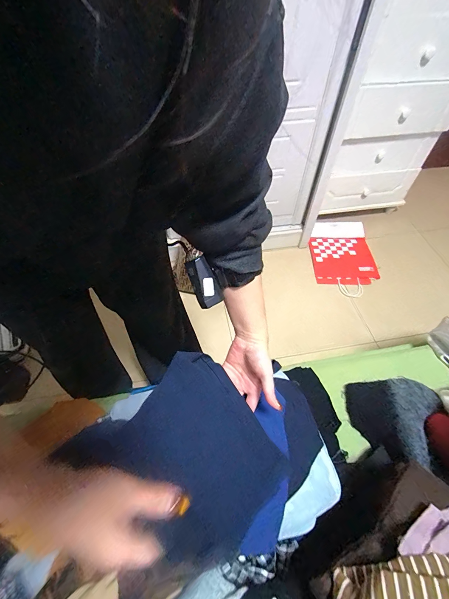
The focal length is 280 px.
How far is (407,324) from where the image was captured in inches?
47.69

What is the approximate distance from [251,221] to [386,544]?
1.388 ft

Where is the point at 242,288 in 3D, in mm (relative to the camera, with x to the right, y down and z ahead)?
(26, -16, 404)

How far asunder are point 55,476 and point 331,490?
1.325 ft

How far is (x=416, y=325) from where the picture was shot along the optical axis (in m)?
1.194

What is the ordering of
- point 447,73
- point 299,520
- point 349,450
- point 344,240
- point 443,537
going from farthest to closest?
point 344,240 → point 447,73 → point 349,450 → point 299,520 → point 443,537

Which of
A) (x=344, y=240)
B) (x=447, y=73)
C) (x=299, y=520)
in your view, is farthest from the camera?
(x=344, y=240)

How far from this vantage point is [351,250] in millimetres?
1408

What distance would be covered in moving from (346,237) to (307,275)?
30.4cm

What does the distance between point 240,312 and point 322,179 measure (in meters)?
0.982

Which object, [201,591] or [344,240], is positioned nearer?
[201,591]

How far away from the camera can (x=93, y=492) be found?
22.0 cm

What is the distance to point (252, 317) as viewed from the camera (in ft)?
1.408

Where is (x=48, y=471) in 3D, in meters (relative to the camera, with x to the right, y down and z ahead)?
(-0.138, 0.134, 0.219)

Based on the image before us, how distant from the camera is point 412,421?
0.494 m

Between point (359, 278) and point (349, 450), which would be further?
point (359, 278)

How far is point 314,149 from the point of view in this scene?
1.118 metres

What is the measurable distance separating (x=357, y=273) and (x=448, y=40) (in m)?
0.862

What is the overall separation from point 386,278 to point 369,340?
1.566 ft

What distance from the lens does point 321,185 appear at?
3.890 feet

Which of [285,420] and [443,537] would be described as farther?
[285,420]

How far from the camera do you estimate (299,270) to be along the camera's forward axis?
143.2 cm

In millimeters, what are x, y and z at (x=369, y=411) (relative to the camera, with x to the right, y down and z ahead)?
(286, 219, 552)
